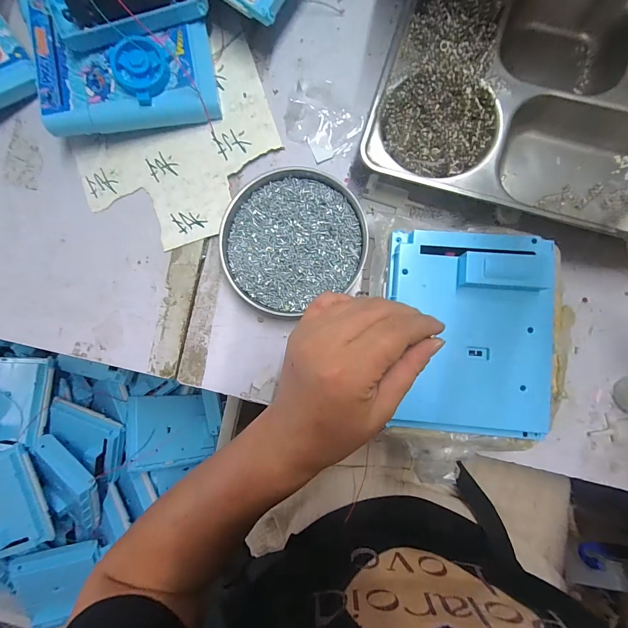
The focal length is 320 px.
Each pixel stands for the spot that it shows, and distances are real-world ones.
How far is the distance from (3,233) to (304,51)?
373mm

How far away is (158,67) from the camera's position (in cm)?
29.2

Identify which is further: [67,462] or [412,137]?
[67,462]

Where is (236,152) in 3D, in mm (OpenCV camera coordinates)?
(-79, -164, 323)

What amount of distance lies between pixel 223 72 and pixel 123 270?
22.8 centimetres

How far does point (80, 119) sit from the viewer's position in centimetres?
29.9

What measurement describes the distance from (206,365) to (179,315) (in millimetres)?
58

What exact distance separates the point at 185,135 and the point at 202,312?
18.2 cm

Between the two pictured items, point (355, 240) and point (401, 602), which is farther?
point (355, 240)

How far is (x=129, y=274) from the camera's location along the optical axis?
1.086 feet

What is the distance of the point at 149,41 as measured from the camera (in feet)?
0.93

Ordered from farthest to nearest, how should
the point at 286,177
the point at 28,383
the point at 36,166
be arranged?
the point at 28,383, the point at 36,166, the point at 286,177

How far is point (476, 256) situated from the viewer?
0.778 ft

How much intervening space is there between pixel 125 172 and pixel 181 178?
0.06 m

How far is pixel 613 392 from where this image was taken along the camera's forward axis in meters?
0.29

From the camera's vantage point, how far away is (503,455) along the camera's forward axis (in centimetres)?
29.2

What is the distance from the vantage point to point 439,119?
270 mm

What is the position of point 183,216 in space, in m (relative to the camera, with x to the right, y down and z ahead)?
(-0.133, -0.099, 0.324)

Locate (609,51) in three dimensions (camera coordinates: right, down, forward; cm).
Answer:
(27.3, -24.2, 29.4)

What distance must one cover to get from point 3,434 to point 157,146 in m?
0.57

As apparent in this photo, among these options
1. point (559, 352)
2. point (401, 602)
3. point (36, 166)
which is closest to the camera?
point (401, 602)

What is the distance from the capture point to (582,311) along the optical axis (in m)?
0.30

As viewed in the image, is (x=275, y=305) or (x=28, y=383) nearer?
(x=275, y=305)
